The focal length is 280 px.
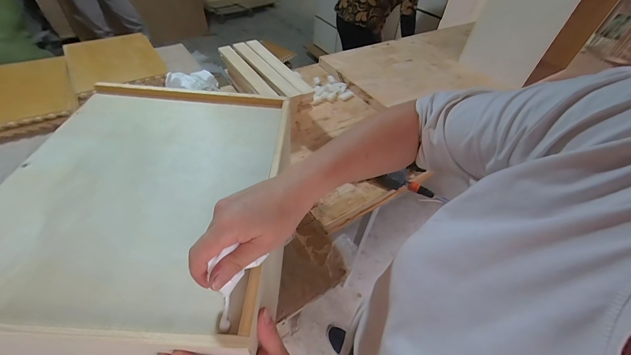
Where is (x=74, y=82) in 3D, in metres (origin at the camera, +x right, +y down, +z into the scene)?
(-0.735, -0.290, 0.844)

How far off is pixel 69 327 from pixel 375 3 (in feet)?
6.119

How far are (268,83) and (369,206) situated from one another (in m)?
0.449

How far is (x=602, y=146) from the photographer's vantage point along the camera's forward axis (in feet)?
0.579

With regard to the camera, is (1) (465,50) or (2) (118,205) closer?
(2) (118,205)

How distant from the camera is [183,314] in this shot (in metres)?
0.259

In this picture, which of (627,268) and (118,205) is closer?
(627,268)

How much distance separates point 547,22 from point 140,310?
1481 mm

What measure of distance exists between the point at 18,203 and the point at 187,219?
198 millimetres

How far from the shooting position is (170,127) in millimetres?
444

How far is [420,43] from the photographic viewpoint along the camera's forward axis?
4.200ft

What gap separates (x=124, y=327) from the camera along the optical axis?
24.2cm

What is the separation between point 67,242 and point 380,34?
184.9 centimetres

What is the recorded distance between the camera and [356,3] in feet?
5.195

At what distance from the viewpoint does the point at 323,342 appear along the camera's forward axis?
45.82 inches

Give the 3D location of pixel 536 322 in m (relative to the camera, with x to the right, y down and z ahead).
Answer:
(0.140, 0.092, 0.175)

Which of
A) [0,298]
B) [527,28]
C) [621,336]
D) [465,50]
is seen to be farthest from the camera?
[465,50]

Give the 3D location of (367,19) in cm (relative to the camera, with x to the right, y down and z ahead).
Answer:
(30.6, -93.6, 163.5)

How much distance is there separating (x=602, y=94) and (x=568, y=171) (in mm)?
60

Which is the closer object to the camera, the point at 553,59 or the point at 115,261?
the point at 115,261

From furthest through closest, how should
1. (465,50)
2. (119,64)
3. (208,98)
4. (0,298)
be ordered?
(465,50), (119,64), (208,98), (0,298)

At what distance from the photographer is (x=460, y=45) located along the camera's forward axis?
1321mm

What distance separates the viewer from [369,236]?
1.540 m
